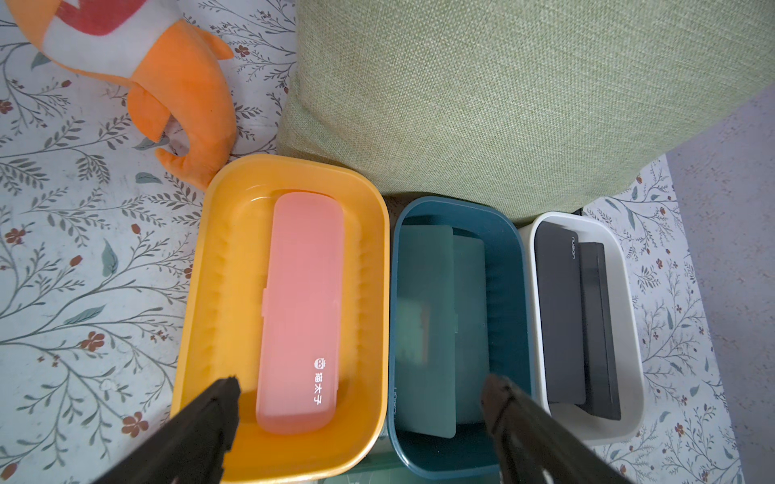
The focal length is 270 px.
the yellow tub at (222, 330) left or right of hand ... Left.
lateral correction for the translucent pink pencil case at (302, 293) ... Left.
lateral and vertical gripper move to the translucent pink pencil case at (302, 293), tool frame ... Left: 65 mm, then down: 78 mm.
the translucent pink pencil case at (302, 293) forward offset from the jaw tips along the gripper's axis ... 156 mm.
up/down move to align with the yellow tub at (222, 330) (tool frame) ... Down: 96 mm.
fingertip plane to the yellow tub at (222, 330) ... 128 mm.
